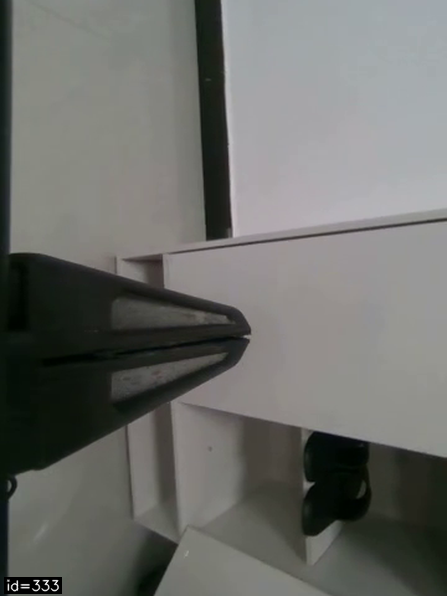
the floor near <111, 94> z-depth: 77 centimetres.
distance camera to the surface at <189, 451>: 73 centimetres.
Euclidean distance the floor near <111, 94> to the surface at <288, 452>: 80 centimetres.
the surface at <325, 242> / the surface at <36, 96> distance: 54 centimetres.
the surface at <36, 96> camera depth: 67 centimetres.
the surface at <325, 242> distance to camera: 49 centimetres.
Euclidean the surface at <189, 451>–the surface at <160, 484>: 16 centimetres.
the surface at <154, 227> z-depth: 84 centimetres.
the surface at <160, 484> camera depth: 83 centimetres.
